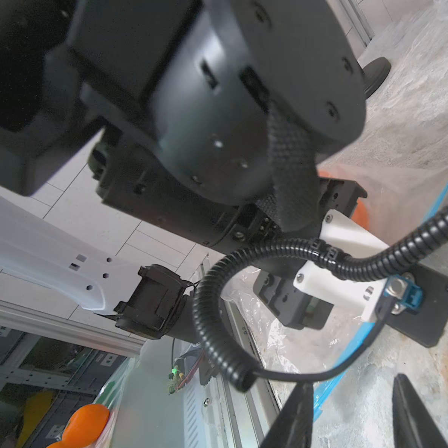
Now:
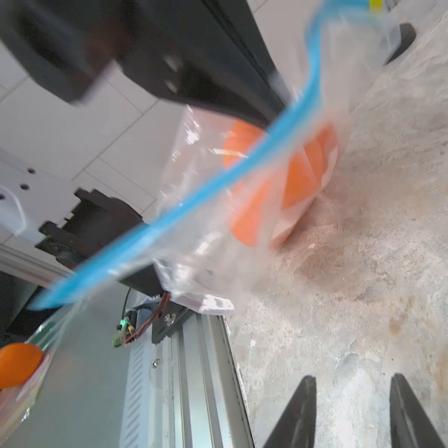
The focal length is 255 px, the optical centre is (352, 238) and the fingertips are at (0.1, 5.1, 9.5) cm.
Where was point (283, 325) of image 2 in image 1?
[310, 349]
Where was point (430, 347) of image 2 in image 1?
[435, 347]
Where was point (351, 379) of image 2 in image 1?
[372, 387]
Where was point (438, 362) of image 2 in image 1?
[442, 359]
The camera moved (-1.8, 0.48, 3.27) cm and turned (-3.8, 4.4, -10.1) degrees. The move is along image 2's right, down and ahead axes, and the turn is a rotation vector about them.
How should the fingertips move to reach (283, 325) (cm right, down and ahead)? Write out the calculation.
Match in image 1: (310, 349)
Lens distortion: small
With the camera's turn undone = (310, 349) rotated by (3.8, -4.4, 10.1) degrees = (274, 321)
Disparity in x = 274 − 283 = -9 px, too small to triangulate
Depth ≈ 25.0 cm
Right of the camera ≈ -6.7 cm
Down from the camera ≈ 7.9 cm
Offset = (right, down, depth) − fingertips = (-6.7, 7.9, 25.0) − (0.1, 5.1, 9.5) = (-6.8, 2.8, 15.5) cm
Would the fingertips close on that exact spot? no
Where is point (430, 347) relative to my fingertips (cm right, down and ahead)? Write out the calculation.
Match in image 1: (435, 347)
Lens distortion: small
With the camera's turn undone = (435, 347) rotated by (3.8, -4.4, 10.1) degrees = (394, 336)
Disparity in x = 394 − 430 = -36 px
Pixels from centre = 394 − 352 = 42 px
Depth = (focal length × move right − pixels from centre × move ahead) / disparity = (255 × (-1.8) − 42 × 3.27) / (-36) = (-459 − 137.34) / (-36) = -596.34 / (-36) = 16.6 cm
Right of the camera ≈ 5.1 cm
Down from the camera ≈ 6.6 cm
Offset = (right, down, depth) − fingertips = (5.1, 6.6, 16.6) − (0.1, 5.1, 9.5) = (5.0, 1.5, 7.1) cm
Would the fingertips close on that exact spot? no
